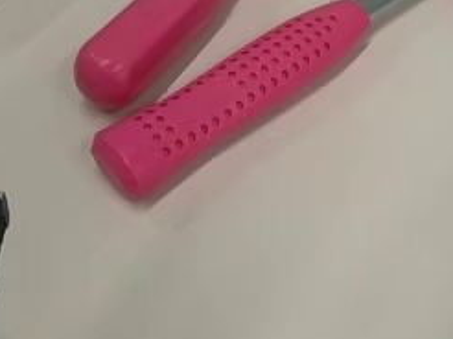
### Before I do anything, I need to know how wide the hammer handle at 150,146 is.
1.9 centimeters

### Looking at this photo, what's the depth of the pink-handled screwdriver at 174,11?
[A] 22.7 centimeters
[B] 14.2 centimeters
[A] 22.7 centimeters

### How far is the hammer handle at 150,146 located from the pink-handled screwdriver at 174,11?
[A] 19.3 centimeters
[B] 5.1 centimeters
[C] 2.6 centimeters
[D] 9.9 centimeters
[B] 5.1 centimeters

